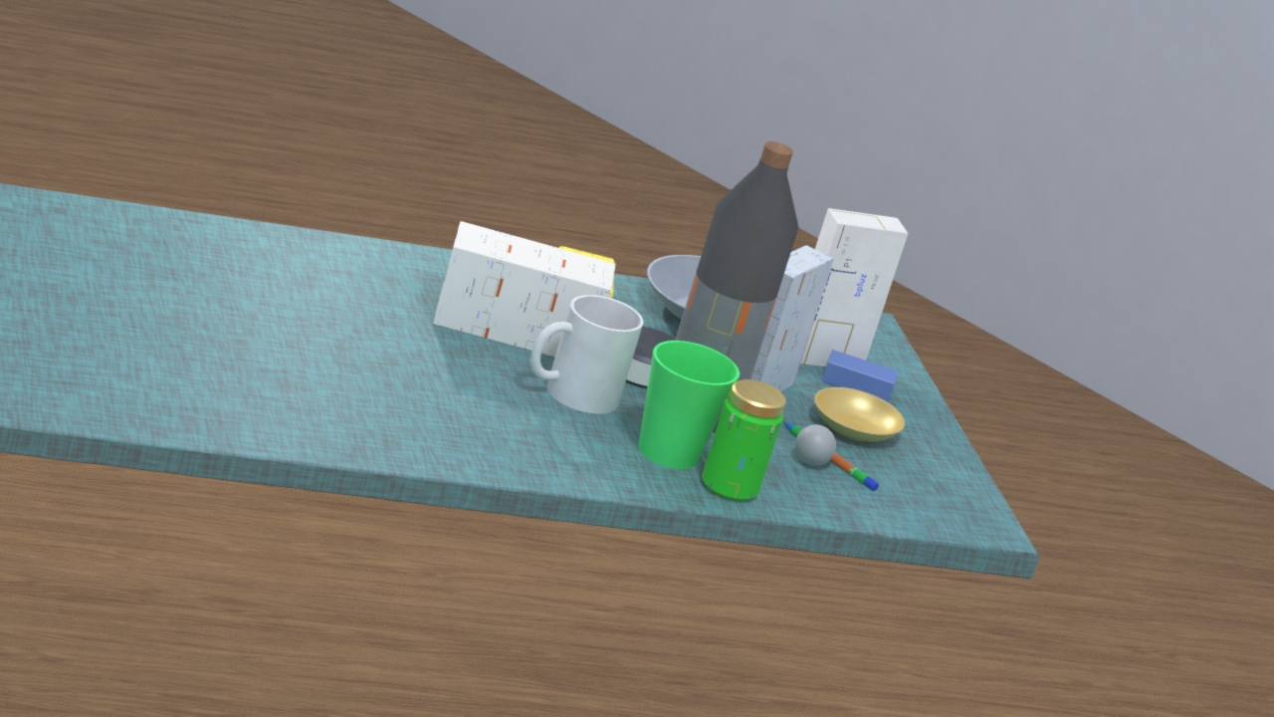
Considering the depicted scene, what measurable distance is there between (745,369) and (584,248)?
2.448m

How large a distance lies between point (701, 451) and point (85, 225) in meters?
0.702

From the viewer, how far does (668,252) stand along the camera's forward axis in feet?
20.320

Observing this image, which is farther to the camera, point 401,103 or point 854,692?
point 401,103

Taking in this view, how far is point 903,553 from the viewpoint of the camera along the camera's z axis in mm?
3611

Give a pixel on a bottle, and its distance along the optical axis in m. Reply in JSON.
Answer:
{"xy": [743, 263], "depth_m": 3.614}

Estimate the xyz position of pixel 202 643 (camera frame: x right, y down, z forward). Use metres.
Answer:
(-0.569, 0.374, 4.638)

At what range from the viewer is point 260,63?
21.201 ft

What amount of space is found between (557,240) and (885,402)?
233.5cm

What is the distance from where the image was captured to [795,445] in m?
3.686

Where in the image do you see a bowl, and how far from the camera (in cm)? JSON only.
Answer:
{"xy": [858, 414], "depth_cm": 382.4}

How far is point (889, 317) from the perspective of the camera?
4.096 metres

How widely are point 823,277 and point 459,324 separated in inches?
15.49

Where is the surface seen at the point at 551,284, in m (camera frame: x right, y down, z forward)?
(-0.090, -0.078, 3.725)

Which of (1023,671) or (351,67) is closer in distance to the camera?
(1023,671)

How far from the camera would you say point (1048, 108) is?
6.096 meters

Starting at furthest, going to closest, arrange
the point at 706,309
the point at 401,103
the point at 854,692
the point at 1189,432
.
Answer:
the point at 401,103 > the point at 1189,432 > the point at 854,692 > the point at 706,309

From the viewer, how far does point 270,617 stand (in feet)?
15.556

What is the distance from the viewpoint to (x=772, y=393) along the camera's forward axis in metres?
3.555
